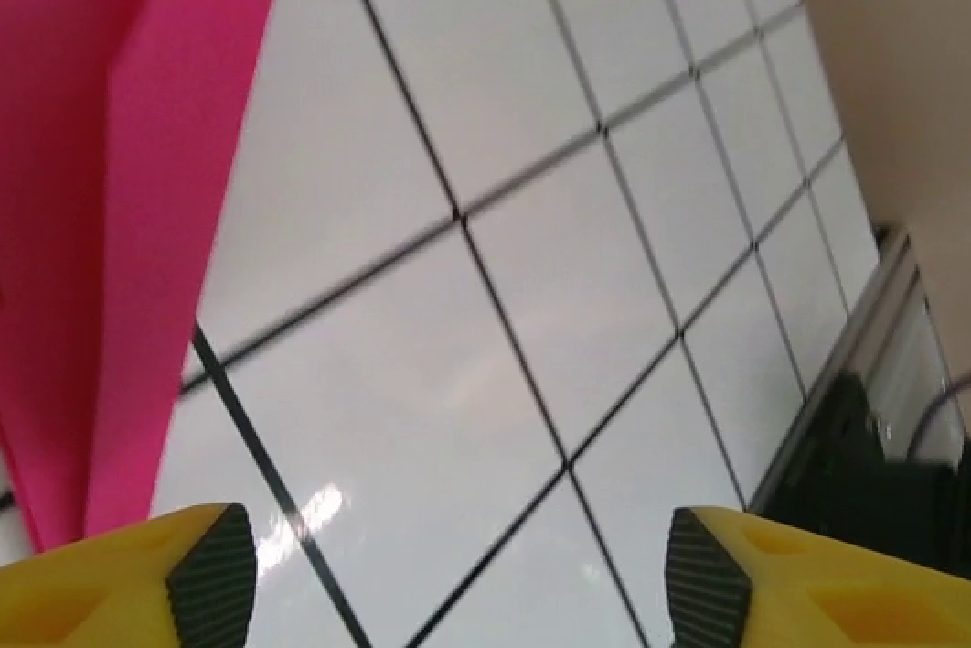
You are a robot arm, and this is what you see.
Could you estimate how far the paper plane @ (105,182) is from the fingertips of the gripper? Roughly is fine. about 114 mm
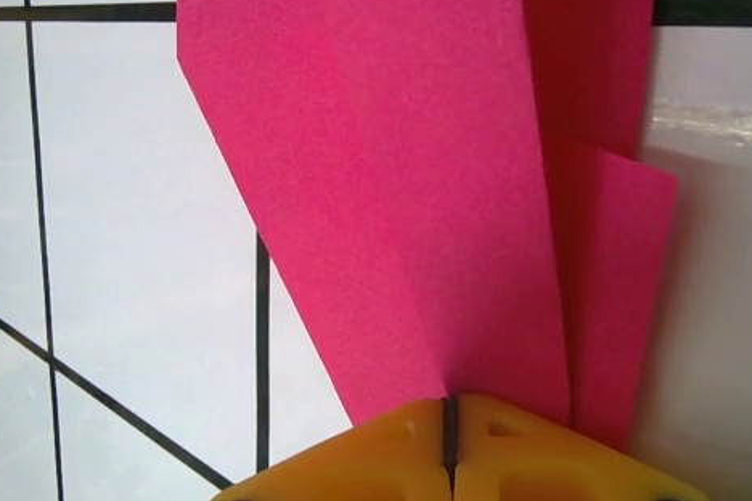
Could you estimate how far the paper plane @ (408,98) is from the fingertips of the gripper? Roughly is fine. about 49 mm
